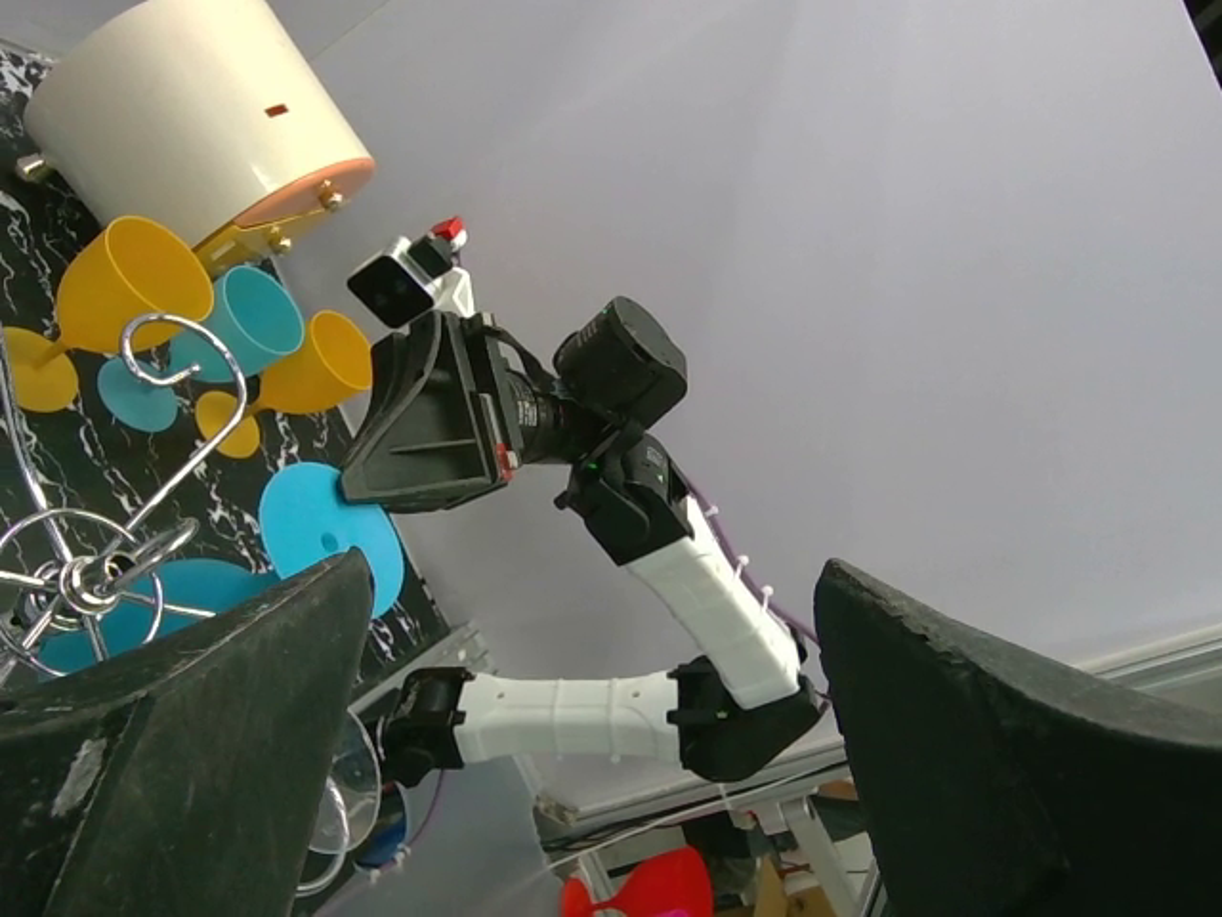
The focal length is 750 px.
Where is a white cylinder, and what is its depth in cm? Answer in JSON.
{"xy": [188, 119], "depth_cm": 59.0}
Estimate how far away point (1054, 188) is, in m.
0.698
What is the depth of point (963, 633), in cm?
9.7
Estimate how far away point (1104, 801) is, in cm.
6.3
